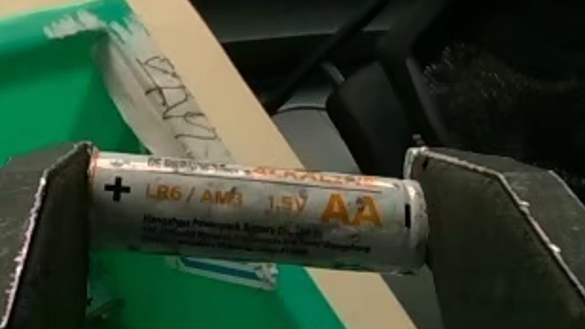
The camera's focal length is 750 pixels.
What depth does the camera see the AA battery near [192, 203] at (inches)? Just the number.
4.0

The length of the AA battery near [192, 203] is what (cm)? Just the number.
4.5

